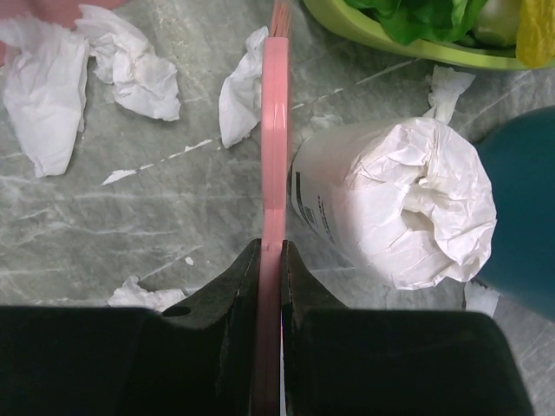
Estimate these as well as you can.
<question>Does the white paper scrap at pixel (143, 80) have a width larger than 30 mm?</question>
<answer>Yes</answer>
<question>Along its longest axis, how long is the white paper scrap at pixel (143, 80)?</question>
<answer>It's 90 mm long.</answer>
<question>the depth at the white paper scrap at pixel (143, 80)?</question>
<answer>Maybe 233 mm.</answer>
